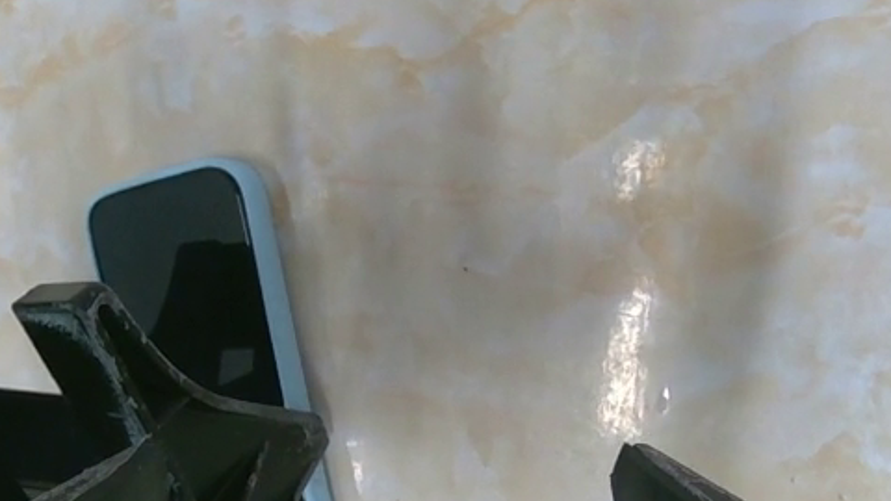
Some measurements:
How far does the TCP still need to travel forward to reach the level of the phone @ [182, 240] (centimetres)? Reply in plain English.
Roughly 12.4cm.

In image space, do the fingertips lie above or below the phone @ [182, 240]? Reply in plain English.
The fingertips appear below the phone @ [182, 240] in the photo.

